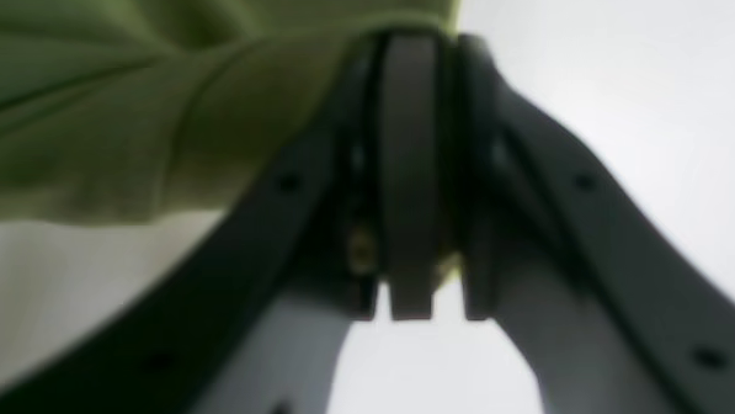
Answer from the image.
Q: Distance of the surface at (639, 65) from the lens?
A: 9.2 inches
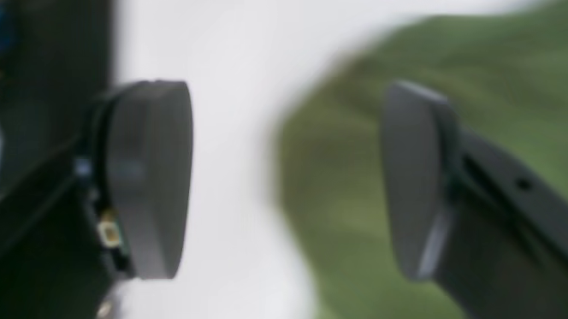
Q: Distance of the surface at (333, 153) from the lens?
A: 9.2 inches
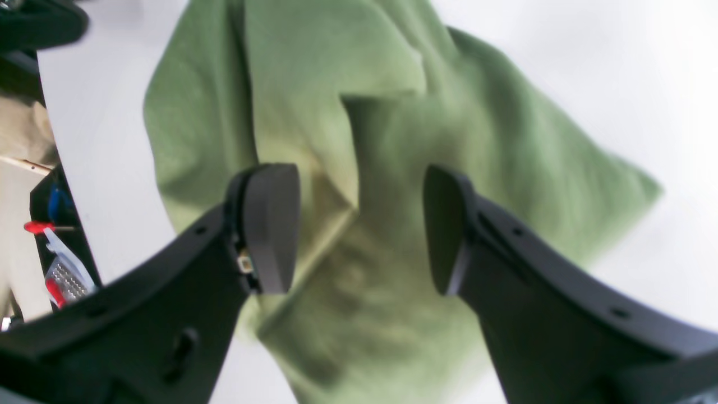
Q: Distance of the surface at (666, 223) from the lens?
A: 5.9 inches
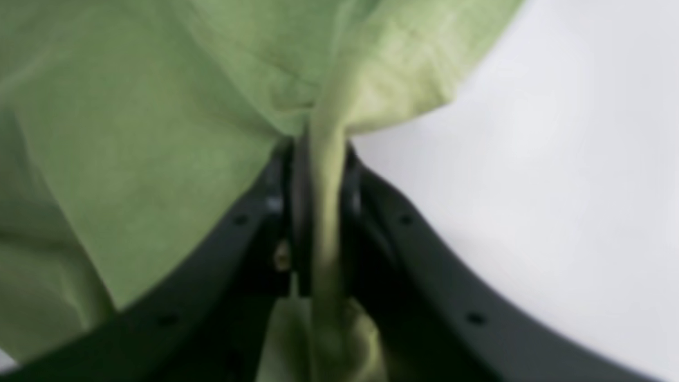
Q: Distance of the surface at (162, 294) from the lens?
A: 2.4 inches
